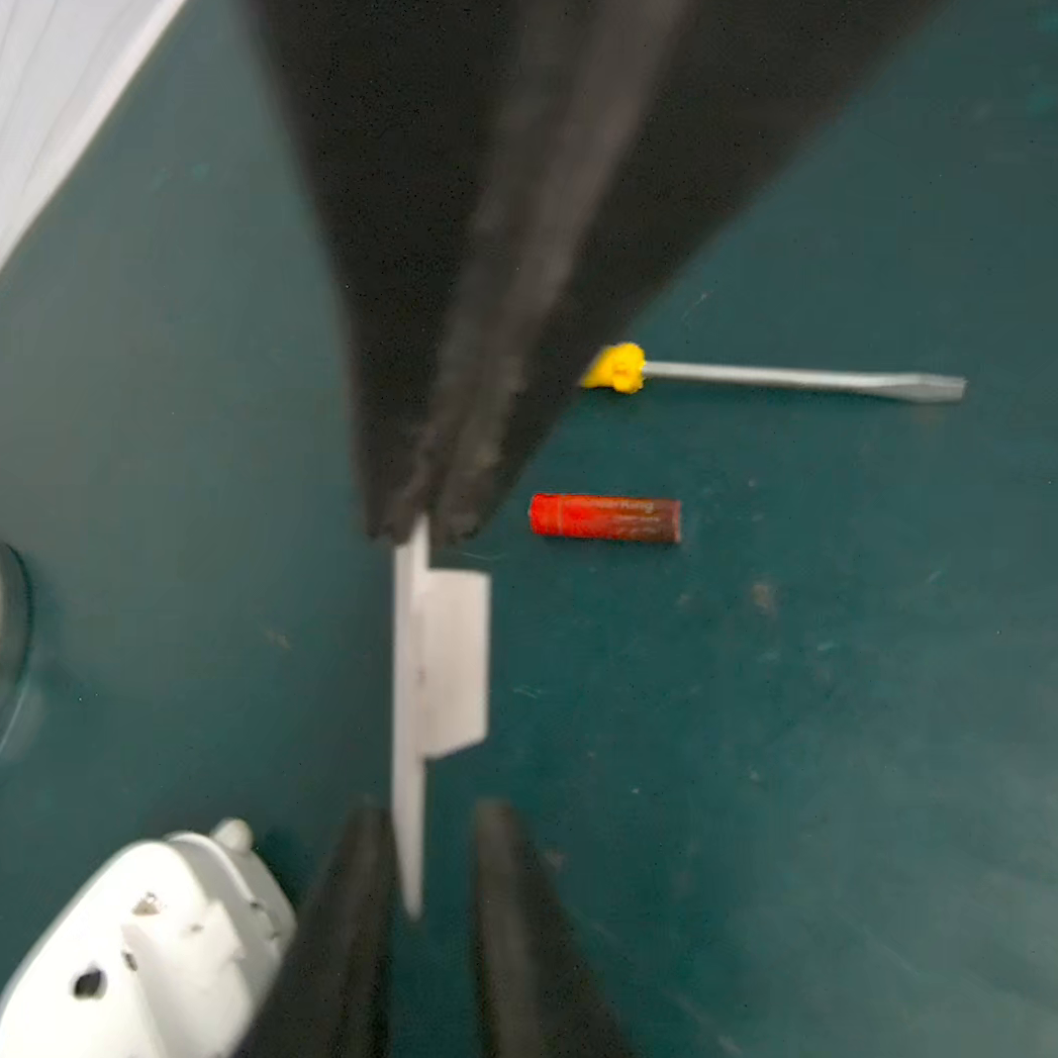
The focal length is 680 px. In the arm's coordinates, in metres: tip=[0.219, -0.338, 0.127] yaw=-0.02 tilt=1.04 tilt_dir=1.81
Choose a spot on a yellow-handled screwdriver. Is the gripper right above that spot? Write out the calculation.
Yellow-handled screwdriver: at (919, 386)
Where the gripper would land: (607, 859)
Offset right in the picture ≈ 0.109 m
Offset up in the picture ≈ 0.113 m
Picture right, in the arm's axes = (cos(yaw), sin(yaw)) = (cos(-0.02), sin(-0.02)) = (1.000, -0.020)
Picture up, in the arm's axes = (-sin(yaw), cos(yaw)) = (0.020, 1.000)
Move = offset right × picture right + offset up × picture up = 0.109 × (1.000, -0.020) + 0.113 × (0.020, 1.000) = (0.111, 0.111) m
Target = tip + move = (0.219, -0.338) + (0.111, 0.111) = (0.330, -0.227) m
Distance to move = √(0.111² + 0.111²) = 0.157 m
Lined up (within 0.02 m)? 0.157 ≥ 0.02, so no
